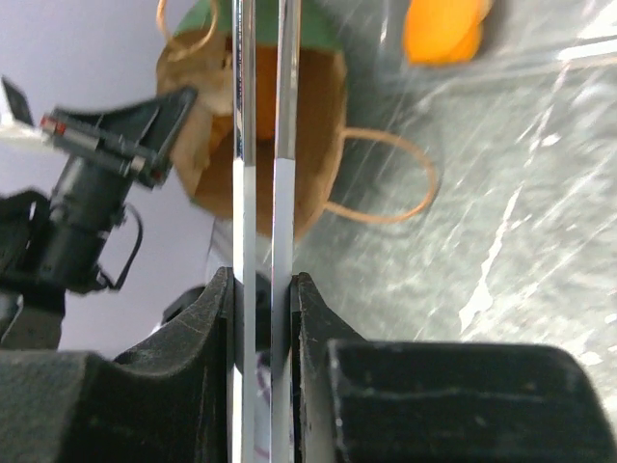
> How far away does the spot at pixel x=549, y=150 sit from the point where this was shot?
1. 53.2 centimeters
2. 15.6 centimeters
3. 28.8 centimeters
3
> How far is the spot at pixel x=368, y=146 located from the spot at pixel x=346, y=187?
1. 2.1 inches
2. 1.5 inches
1
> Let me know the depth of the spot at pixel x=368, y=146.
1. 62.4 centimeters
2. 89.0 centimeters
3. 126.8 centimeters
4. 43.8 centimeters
4
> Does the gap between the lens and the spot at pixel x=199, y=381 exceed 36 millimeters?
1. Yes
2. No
1
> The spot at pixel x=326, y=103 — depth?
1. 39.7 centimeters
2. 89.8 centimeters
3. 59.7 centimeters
1
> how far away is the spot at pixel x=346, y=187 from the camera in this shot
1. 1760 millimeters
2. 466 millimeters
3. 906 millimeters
2
